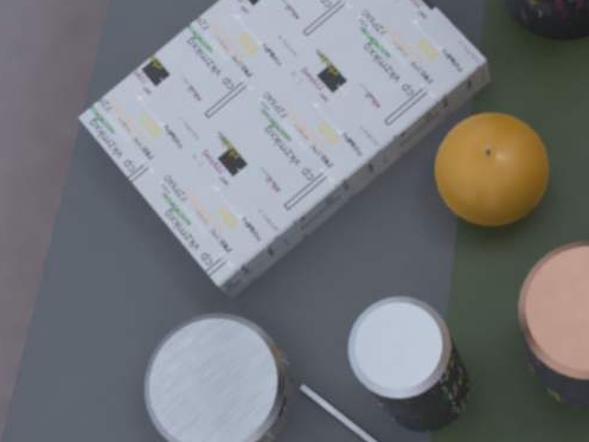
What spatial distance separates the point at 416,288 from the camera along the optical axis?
941 millimetres

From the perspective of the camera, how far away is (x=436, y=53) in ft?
3.087

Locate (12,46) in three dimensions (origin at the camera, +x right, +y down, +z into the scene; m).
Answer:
(-0.233, -0.144, 1.290)

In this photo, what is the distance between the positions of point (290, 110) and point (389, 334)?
202mm

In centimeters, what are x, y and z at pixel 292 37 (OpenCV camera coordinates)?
(-0.1, -11.3, 96.1)

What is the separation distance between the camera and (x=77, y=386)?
0.964 m

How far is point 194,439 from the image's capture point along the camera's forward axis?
0.905m

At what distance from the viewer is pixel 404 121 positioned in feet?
3.061

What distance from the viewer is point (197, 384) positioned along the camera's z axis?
914 millimetres

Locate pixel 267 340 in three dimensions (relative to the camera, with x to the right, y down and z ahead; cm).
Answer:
(-1.6, 7.0, 91.5)

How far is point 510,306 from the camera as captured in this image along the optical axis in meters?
0.927

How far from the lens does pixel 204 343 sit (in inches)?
36.20

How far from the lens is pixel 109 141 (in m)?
0.965
